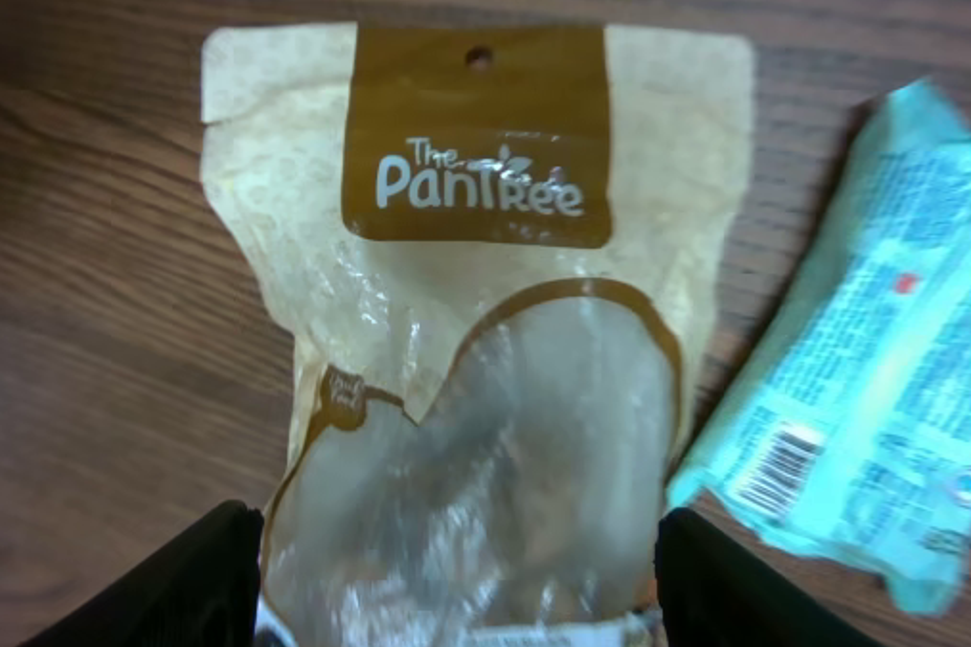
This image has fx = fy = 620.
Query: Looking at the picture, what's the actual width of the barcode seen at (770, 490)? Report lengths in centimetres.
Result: 1.3cm
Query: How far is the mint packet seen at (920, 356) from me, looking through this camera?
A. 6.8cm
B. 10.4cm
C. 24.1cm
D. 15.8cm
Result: D
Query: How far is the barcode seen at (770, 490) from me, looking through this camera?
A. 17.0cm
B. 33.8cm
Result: A
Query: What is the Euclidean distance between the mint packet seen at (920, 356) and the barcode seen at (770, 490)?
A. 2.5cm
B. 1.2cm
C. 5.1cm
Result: C
